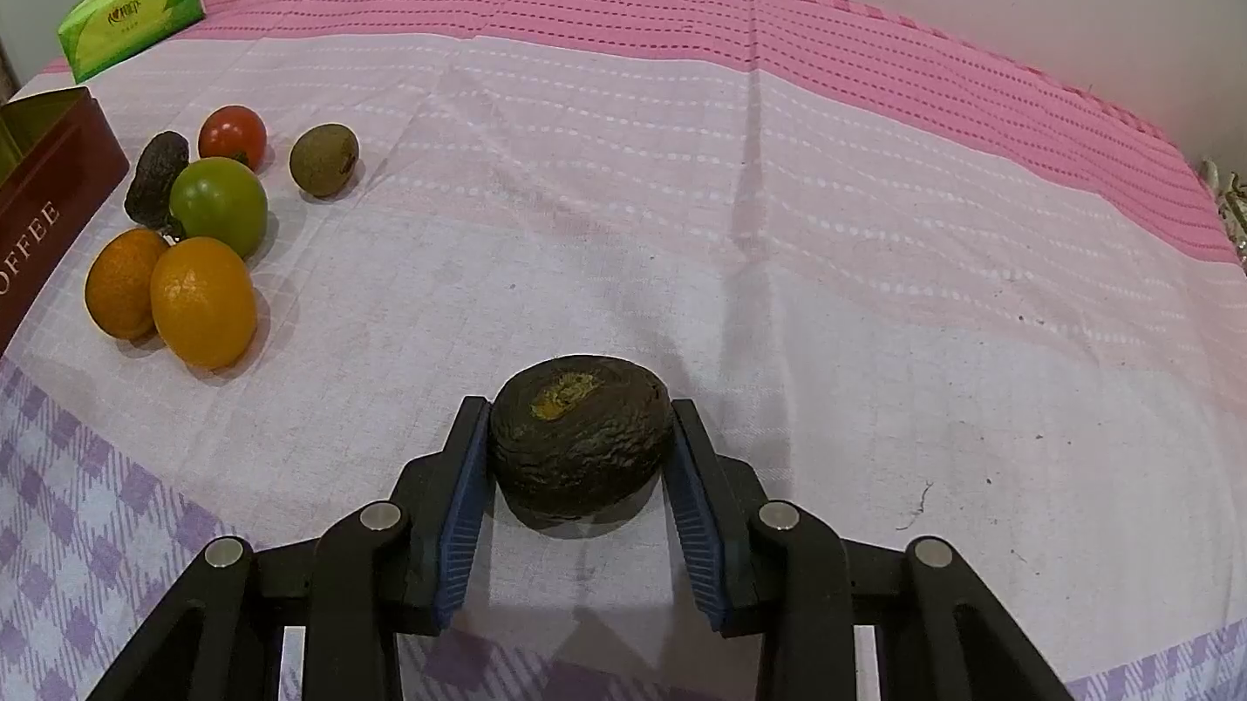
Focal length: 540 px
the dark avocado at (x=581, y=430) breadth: 36 millimetres
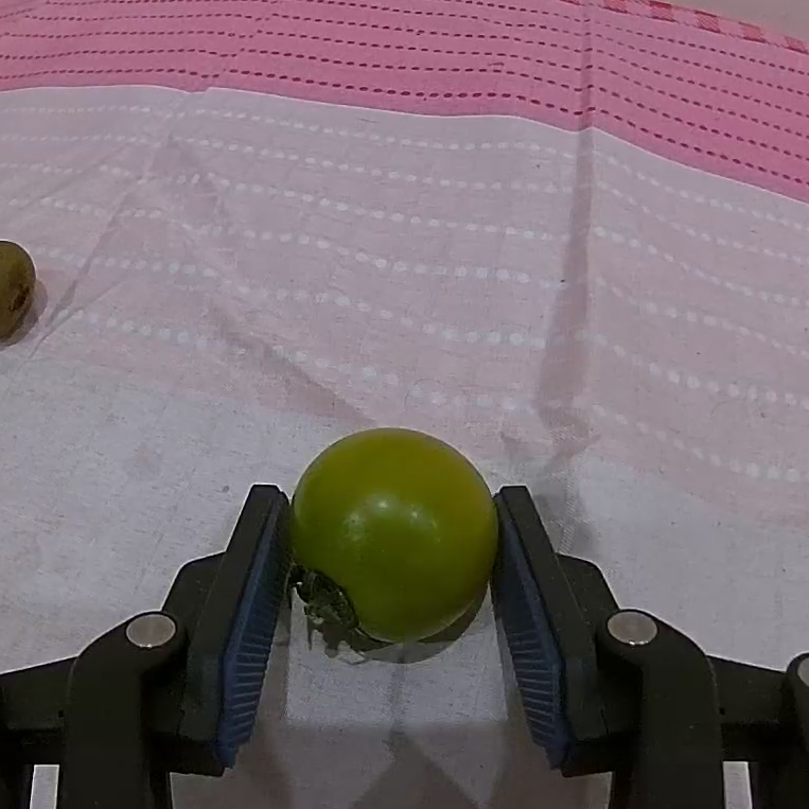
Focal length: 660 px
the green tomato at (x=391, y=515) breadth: 32 millimetres
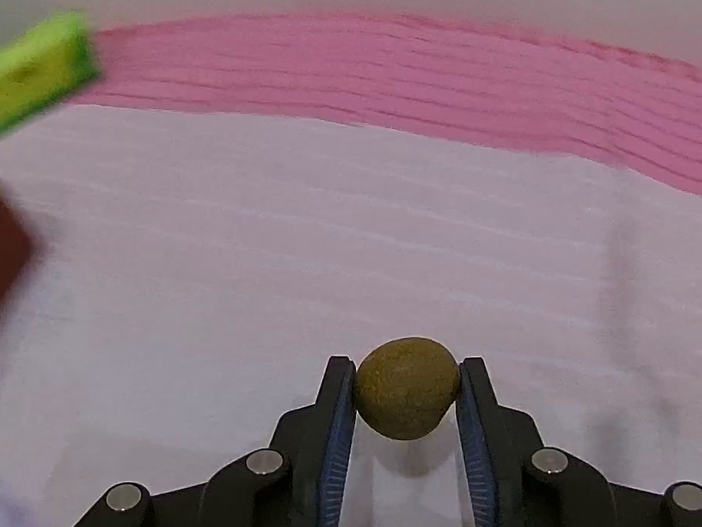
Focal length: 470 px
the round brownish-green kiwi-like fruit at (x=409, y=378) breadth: 24 millimetres
